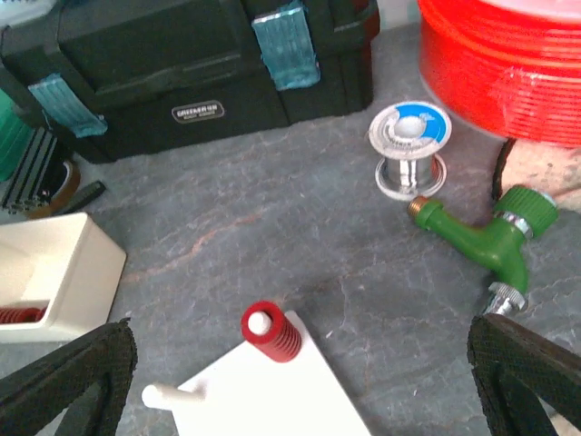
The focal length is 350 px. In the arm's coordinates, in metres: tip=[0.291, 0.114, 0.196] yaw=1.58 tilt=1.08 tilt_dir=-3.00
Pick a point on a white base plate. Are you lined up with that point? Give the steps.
White base plate: pixel (257, 395)
Where the gripper would land if it went straight down: (362, 409)
Offset right in the picture ≈ -0.074 m
Offset up in the picture ≈ 0.009 m
Picture right, in the arm's axes = (cos(yaw), sin(yaw)) = (cos(1.58), sin(1.58)) = (-0.009, 1.000)
Picture up, in the arm's axes = (-sin(yaw), cos(yaw)) = (-1.000, -0.009)
Move = offset right × picture right + offset up × picture up = -0.074 × (-0.009, 1.000) + 0.009 × (-1.000, -0.009) = (-0.008, -0.074) m
New position = tip + move = (0.291, 0.114) + (-0.008, -0.074) = (0.283, 0.040) m
Length of the move = √((-0.008)² + (-0.074)²) = 0.074 m
Lined up (within 0.02 m)? 0.074 ≥ 0.02, so no
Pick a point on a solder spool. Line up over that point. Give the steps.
Solder spool: pixel (410, 131)
Where the gripper would land if it went straight down: (362, 409)
Offset right in the picture ≈ 0.067 m
Offset up in the picture ≈ 0.192 m
Picture right, in the arm's axes = (cos(yaw), sin(yaw)) = (cos(1.58), sin(1.58)) = (-0.009, 1.000)
Picture up, in the arm's axes = (-sin(yaw), cos(yaw)) = (-1.000, -0.009)
Move = offset right × picture right + offset up × picture up = 0.067 × (-0.009, 1.000) + 0.192 × (-1.000, -0.009) = (-0.193, 0.065) m
New position = tip + move = (0.291, 0.114) + (-0.193, 0.065) = (0.098, 0.179) m
Length of the move = √((-0.193)² + 0.065²) = 0.204 m
Lined up already (within 0.02 m)? 0.204 ≥ 0.02, so no
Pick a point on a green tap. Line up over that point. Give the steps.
Green tap: pixel (525, 213)
Where the gripper would land if it went straight down: (362, 409)
Offset right in the picture ≈ 0.133 m
Offset up in the picture ≈ 0.119 m
Picture right, in the arm's axes = (cos(yaw), sin(yaw)) = (cos(1.58), sin(1.58)) = (-0.009, 1.000)
Picture up, in the arm's axes = (-sin(yaw), cos(yaw)) = (-1.000, -0.009)
Move = offset right × picture right + offset up × picture up = 0.133 × (-0.009, 1.000) + 0.119 × (-1.000, -0.009) = (-0.120, 0.132) m
New position = tip + move = (0.291, 0.114) + (-0.120, 0.132) = (0.171, 0.246) m
Length of the move = √((-0.120)² + 0.132²) = 0.178 m
Lined up already (within 0.02 m)? 0.178 ≥ 0.02, so no
